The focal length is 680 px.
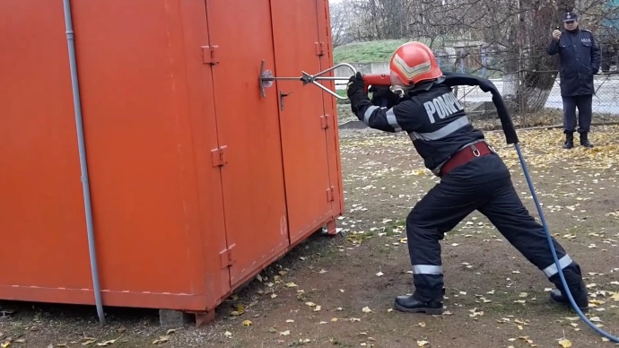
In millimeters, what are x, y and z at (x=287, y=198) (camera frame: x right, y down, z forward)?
(-160, 179, 4934)

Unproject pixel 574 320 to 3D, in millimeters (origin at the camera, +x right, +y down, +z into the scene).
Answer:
(1525, 844, 3910)

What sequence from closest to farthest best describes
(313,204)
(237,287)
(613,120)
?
(237,287)
(313,204)
(613,120)

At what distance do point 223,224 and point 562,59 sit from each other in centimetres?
762

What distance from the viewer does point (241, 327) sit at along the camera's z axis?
4.04 metres

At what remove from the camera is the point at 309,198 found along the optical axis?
5348mm

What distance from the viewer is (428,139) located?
13.2 feet

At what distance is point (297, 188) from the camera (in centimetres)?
511

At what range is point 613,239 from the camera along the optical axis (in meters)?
5.47

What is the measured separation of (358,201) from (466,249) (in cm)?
222

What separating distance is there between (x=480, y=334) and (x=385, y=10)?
109 ft

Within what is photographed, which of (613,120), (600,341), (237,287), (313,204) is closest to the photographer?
(600,341)

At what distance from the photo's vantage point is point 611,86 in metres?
13.9

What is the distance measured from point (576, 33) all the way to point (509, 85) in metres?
4.69

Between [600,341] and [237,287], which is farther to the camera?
[237,287]

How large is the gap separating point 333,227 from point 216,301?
2193 millimetres

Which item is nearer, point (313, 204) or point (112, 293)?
point (112, 293)

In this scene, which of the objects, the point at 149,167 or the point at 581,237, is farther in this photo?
the point at 581,237

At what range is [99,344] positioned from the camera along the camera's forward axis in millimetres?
3891

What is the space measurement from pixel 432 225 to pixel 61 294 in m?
2.29

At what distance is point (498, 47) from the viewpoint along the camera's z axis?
15398 millimetres

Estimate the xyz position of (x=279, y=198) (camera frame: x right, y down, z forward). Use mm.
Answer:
(-213, 175, 4809)

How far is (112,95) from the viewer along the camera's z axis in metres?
3.81
